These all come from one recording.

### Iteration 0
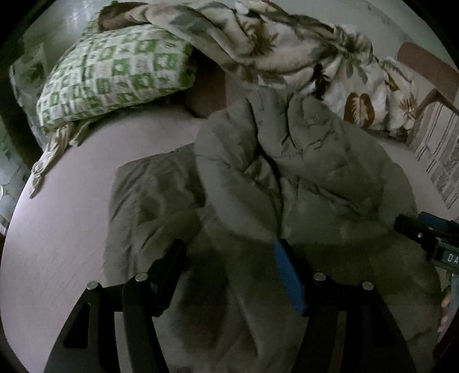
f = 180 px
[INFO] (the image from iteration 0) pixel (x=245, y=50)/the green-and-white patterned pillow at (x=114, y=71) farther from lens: pixel (x=245, y=50)
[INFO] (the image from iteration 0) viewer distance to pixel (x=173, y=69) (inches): 9.4

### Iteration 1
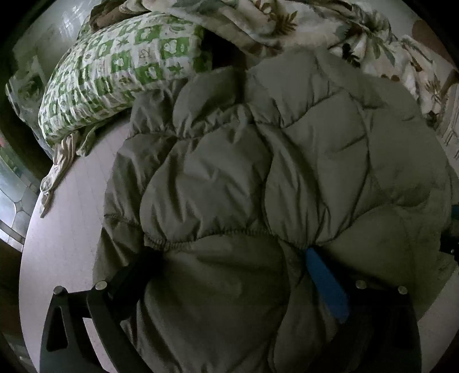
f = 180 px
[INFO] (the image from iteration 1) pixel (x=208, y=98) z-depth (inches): 5.4

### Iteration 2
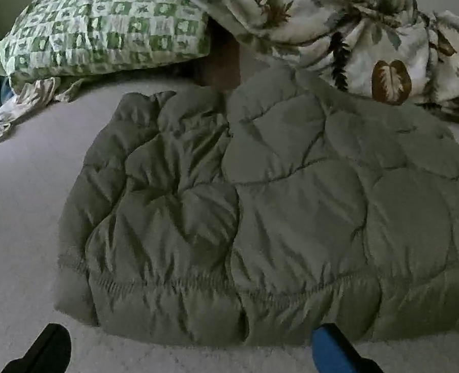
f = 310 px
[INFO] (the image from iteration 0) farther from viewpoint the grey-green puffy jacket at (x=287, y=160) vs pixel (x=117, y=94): pixel (x=117, y=94)
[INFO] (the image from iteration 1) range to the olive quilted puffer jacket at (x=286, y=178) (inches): 4.3
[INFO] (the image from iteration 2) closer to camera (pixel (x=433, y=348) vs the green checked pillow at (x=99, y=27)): pixel (x=433, y=348)
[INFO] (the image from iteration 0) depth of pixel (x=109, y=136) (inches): 12.4
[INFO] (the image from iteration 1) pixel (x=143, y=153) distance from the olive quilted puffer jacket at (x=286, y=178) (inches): 4.7
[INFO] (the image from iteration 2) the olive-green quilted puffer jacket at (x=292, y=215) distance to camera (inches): 7.9
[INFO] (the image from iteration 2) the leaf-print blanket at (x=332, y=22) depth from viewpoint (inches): 25.1
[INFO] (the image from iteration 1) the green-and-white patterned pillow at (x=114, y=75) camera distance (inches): 7.6
